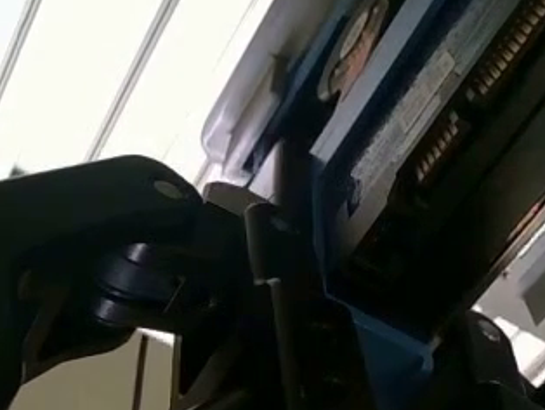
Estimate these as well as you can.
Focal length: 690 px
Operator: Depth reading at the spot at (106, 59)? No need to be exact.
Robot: The spot at (106, 59) has a depth from the camera of 25 centimetres.
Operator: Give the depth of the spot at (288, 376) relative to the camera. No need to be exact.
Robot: The depth of the spot at (288, 376) is 8 centimetres.
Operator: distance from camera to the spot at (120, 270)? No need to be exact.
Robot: The estimated depth of the spot at (120, 270) from the camera is 10 centimetres.
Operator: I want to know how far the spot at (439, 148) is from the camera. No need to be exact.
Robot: Relative to the camera, the spot at (439, 148) sits at a depth of 11 centimetres.
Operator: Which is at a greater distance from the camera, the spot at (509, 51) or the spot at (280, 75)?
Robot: From the camera's viewpoint, the farther of the spot at (509, 51) and the spot at (280, 75) is the spot at (280, 75).
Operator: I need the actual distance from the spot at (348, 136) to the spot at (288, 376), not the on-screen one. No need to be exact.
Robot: The Euclidean distance from the spot at (348, 136) to the spot at (288, 376) measures 7 centimetres.
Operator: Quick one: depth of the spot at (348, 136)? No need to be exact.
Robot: The z-distance from the camera to the spot at (348, 136) is 14 centimetres.
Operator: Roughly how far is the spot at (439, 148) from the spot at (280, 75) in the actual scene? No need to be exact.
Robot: A string stretched from the spot at (439, 148) to the spot at (280, 75) would measure 12 centimetres.
